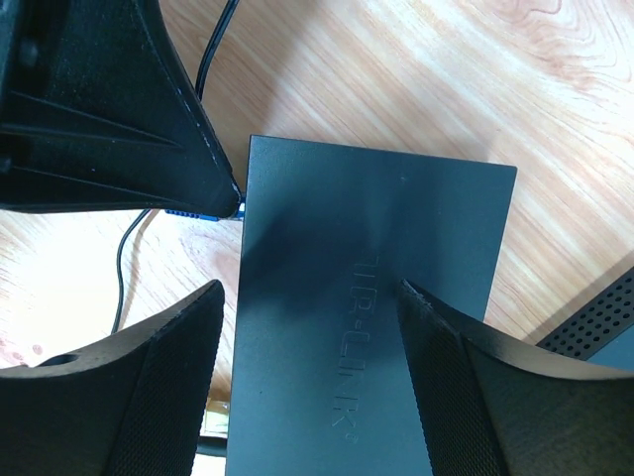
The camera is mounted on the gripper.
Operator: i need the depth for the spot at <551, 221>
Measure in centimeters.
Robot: About 17.0cm.
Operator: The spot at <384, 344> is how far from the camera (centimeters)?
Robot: About 15.7cm.
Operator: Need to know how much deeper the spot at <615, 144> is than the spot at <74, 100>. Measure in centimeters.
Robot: About 6.7cm.
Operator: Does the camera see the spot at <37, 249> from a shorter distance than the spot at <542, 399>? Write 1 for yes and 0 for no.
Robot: 0
